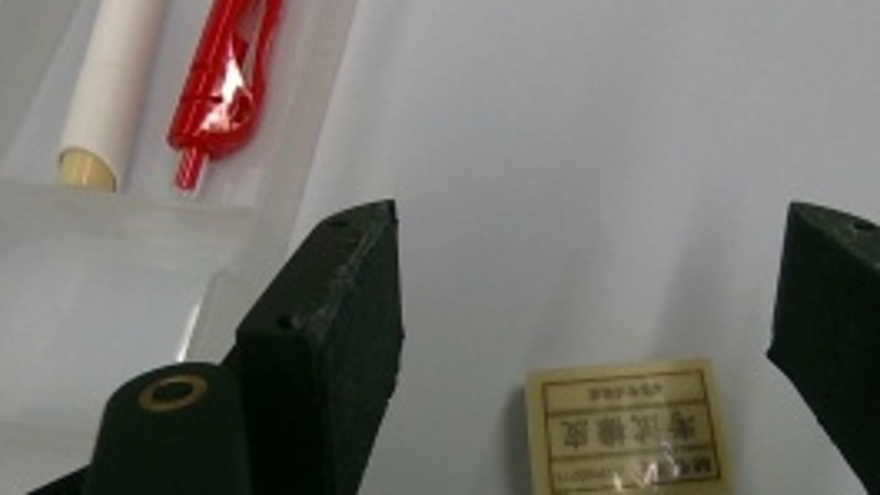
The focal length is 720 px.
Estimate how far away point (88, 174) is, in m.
0.145
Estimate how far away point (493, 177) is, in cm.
15.4
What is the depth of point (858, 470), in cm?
8.3
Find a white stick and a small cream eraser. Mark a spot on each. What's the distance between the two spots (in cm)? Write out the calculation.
White stick: at (104, 107), depth ≈ 15.0 cm
Small cream eraser: at (629, 443), depth ≈ 12.0 cm
Difference across the image ≈ 12.2 cm
Depth difference = 15.0 - 12.0 = 3.0 cm
Distance = √(difference across the image² + depth difference²) = √(12.2² + 3.0²) = 12.6 cm
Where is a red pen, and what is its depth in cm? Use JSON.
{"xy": [220, 98], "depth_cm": 15.2}
